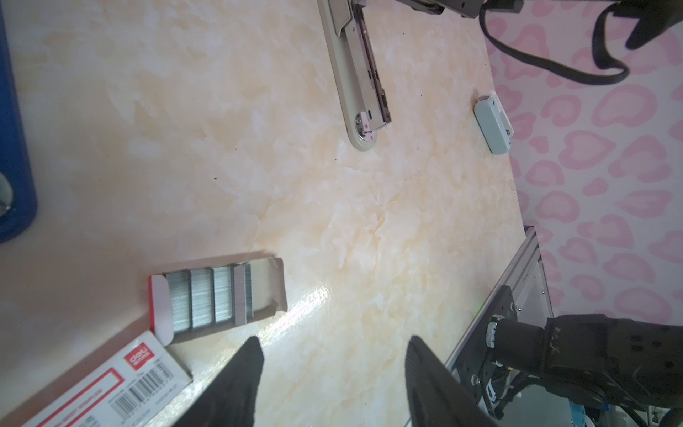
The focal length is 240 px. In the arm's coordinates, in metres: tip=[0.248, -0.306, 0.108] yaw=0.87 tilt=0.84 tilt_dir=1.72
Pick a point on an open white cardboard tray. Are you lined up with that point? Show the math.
Open white cardboard tray: pixel (264, 284)
Spot straight below the gripper: (250, 304)
Offset right in the picture ≈ 0.012 m
Offset up in the picture ≈ 0.011 m
Picture right, in the arm's axes = (cos(yaw), sin(yaw)) = (cos(0.87), sin(0.87)) = (0.645, 0.764)
Picture up, in the arm's axes = (-sin(yaw), cos(yaw)) = (-0.764, 0.645)
Move = offset right × picture right + offset up × picture up = 0.012 × (0.645, 0.764) + 0.011 × (-0.764, 0.645) = (-0.001, 0.016) m
Goal = tip + move = (0.248, -0.306) + (-0.001, 0.016) = (0.247, -0.290) m
Length of the move = √((-0.001)² + 0.016²) = 0.016 m
Lined up (within 0.02 m)? 0.016 < 0.02, so yes
